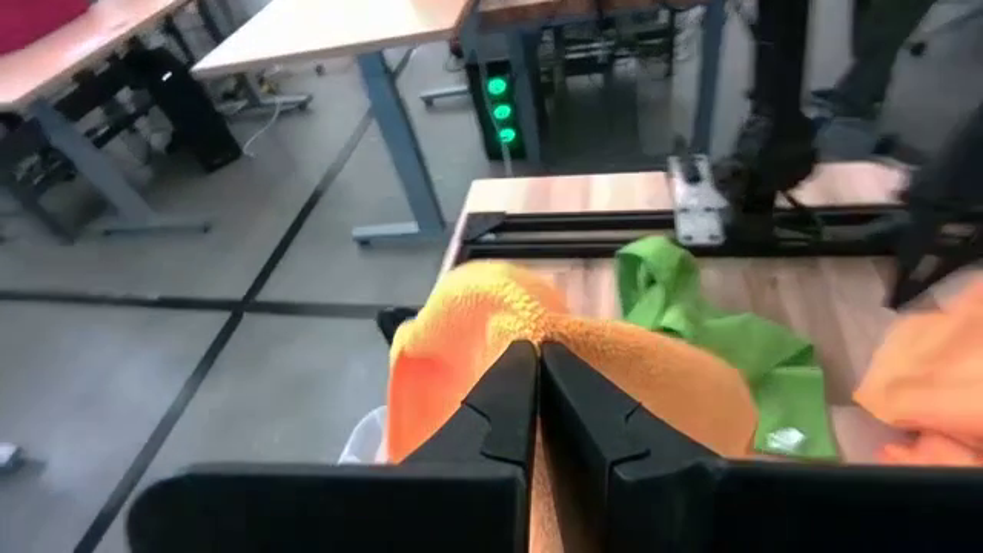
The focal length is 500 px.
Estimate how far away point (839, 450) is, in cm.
45.3
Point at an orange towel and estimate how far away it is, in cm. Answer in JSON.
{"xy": [919, 390], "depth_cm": 42.7}
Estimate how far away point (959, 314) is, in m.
0.490
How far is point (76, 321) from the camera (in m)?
2.255
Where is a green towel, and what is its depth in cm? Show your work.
Pixel: (664, 304)
Edges: (630, 244), (834, 448)
Apparent size = √((834 − 630)² + (448 − 244)²) = 288 px
Real size ≈ 27.8 cm
Distance from the camera = focal length × real size / apparent size = 500 × 27.8 / 288 = 48.3 cm
